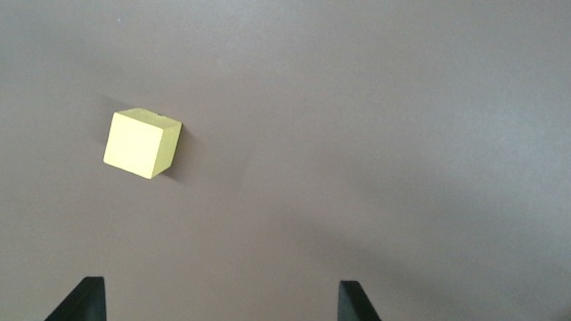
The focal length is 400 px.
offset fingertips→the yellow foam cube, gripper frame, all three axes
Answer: About 4.1in to the left, 2.0in up and 10.8in forward.
